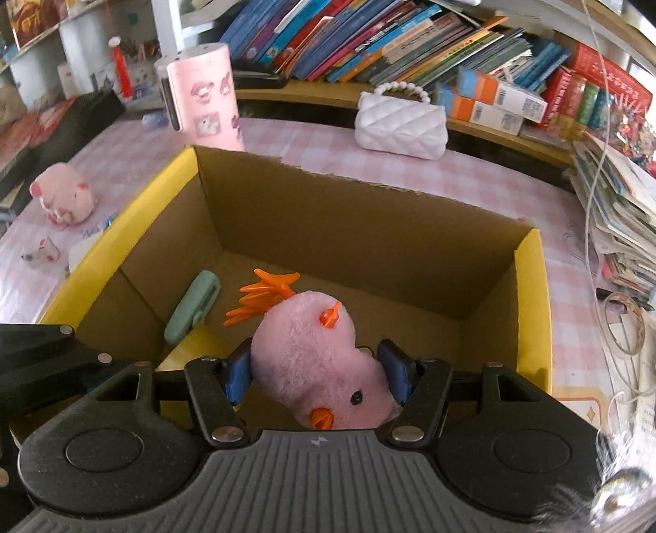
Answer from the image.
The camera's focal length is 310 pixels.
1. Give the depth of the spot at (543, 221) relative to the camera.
319 mm
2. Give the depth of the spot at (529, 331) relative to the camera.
121 mm
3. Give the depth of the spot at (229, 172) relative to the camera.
195 mm
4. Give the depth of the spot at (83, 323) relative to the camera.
133 mm
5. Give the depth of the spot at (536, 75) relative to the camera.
317 mm
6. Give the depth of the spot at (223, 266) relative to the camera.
272 mm
